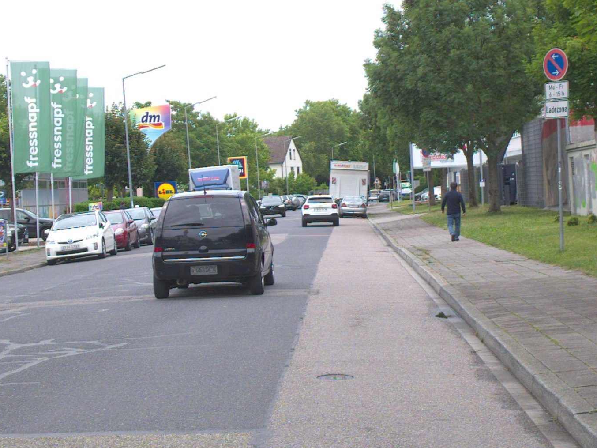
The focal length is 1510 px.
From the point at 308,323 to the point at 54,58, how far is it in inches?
1491

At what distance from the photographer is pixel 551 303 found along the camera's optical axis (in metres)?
18.3

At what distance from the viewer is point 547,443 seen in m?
9.46

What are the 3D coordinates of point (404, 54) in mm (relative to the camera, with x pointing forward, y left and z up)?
(60576, -4257, 6728)

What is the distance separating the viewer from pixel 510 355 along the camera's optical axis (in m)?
14.0

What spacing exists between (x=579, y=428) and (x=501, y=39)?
49481 millimetres

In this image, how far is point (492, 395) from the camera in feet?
38.2

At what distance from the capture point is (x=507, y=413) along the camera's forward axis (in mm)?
10677

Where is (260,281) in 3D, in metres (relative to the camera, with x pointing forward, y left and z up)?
(22.47, 0.57, -0.84)

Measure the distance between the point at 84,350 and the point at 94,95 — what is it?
152 feet

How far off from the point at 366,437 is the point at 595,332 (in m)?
5.65

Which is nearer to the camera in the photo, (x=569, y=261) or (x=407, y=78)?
(x=569, y=261)

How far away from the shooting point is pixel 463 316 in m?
19.1

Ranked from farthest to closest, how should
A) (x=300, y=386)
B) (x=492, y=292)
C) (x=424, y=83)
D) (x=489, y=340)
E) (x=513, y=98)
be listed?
(x=513, y=98), (x=424, y=83), (x=492, y=292), (x=489, y=340), (x=300, y=386)

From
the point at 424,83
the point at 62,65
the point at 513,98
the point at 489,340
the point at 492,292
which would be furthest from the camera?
the point at 513,98

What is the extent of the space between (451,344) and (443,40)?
46.3 metres

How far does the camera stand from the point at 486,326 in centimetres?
1691

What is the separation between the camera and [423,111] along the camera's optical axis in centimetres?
6184

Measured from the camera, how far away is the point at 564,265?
26.1 m

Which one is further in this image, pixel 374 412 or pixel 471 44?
pixel 471 44

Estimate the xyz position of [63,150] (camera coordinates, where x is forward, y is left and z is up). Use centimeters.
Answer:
(5408, 844, 261)

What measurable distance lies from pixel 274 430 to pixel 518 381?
352 centimetres

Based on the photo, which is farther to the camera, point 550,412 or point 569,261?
point 569,261
